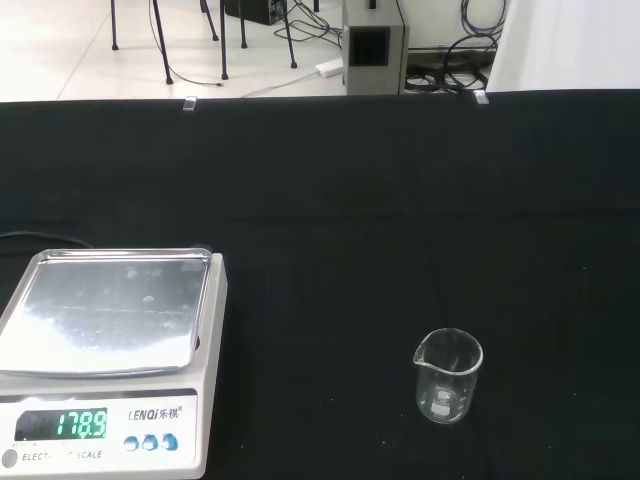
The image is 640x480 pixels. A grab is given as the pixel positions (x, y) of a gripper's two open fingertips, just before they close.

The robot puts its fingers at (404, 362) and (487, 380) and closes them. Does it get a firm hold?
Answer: Yes

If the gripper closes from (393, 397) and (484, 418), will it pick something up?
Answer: No

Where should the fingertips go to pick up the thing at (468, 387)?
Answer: [[403, 359], [489, 382]]

